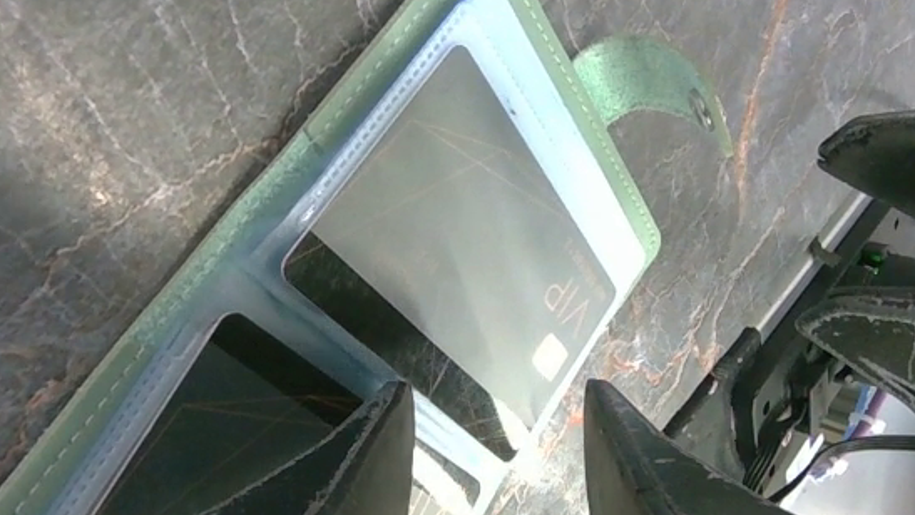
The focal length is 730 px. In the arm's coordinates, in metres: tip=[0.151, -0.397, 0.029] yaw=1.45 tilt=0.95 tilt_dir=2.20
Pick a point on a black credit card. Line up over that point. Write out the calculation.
Black credit card: at (442, 260)
Spot straight below the gripper: (457, 382)
Gap right in the picture ≈ -0.004 m
Gap up in the picture ≈ 0.029 m
Picture right, in the arm's axes = (cos(yaw), sin(yaw)) = (cos(1.45), sin(1.45)) = (0.121, 0.993)
Picture up, in the arm's axes = (-sin(yaw), cos(yaw)) = (-0.993, 0.121)
Move = gap right · picture right + gap up · picture up = -0.004 · (0.121, 0.993) + 0.029 · (-0.993, 0.121) = (-0.029, 0.000) m
Goal = tip + move = (0.151, -0.397) + (-0.029, 0.000) = (0.122, -0.397) m
Length of the move = √((-0.029)² + 0.000²) = 0.029 m
Already lined up (within 0.02 m)? 0.029 ≥ 0.02, so no
